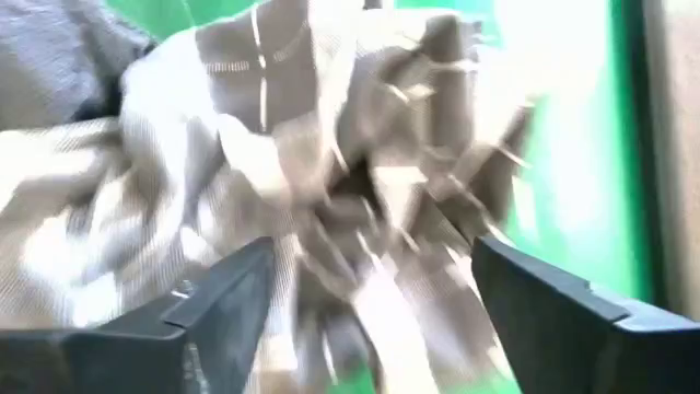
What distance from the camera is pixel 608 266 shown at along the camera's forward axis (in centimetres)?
28.5

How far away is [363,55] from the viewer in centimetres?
12.7

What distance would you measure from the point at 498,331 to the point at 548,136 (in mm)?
226

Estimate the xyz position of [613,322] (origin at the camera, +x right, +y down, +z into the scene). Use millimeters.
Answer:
(45, 21, 60)

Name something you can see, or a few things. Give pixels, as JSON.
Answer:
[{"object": "grey-and-white checked towel", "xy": [327, 164]}]

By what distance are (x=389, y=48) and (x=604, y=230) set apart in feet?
0.855

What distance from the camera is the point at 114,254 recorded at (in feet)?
0.384

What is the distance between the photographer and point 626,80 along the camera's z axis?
29.2 cm

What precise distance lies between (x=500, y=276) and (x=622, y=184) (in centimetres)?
27.5

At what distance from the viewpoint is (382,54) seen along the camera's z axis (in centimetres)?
12.8

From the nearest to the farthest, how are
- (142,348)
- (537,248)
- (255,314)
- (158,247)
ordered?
(142,348)
(255,314)
(158,247)
(537,248)

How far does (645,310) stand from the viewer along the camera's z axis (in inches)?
2.53

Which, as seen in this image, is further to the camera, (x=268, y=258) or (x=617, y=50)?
(x=617, y=50)

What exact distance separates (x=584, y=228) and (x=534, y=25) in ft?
0.532

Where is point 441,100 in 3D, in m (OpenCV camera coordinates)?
(0.035, -0.037, 0.136)

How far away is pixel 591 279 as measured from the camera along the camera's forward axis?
0.920ft

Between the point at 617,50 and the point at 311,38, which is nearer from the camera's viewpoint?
the point at 311,38

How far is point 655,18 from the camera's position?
0.288 m
